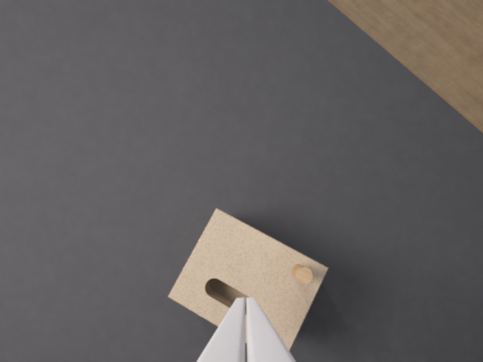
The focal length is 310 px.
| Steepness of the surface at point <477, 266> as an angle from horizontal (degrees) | 0 |
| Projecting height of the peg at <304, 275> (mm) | 31 |
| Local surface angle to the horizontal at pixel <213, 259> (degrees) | 0 |
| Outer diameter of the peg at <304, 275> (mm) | 10 |
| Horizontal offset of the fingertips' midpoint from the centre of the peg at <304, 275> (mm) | 39 |
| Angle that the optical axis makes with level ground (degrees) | 78 |
